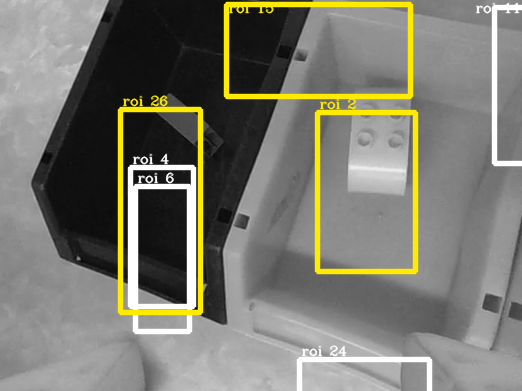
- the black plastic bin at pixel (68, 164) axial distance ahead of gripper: 180 millimeters
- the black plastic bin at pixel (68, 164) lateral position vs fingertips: left by 115 millimeters
